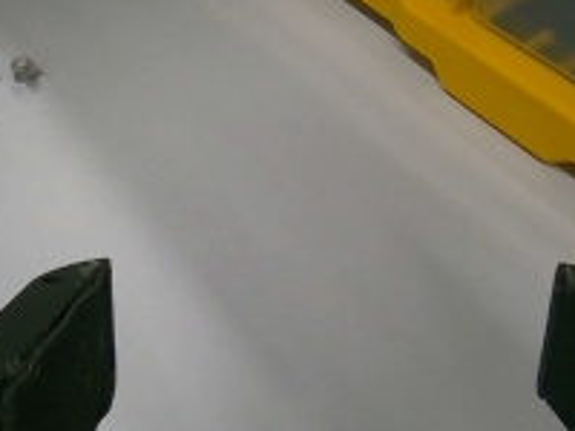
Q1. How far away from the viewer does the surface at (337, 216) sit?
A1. about 21.1 cm

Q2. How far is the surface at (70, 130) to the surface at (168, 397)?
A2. about 11.4 cm

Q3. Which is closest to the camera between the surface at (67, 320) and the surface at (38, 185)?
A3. the surface at (67, 320)

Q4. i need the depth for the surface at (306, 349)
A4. about 18.4 cm

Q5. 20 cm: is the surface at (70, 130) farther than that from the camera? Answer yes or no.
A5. yes

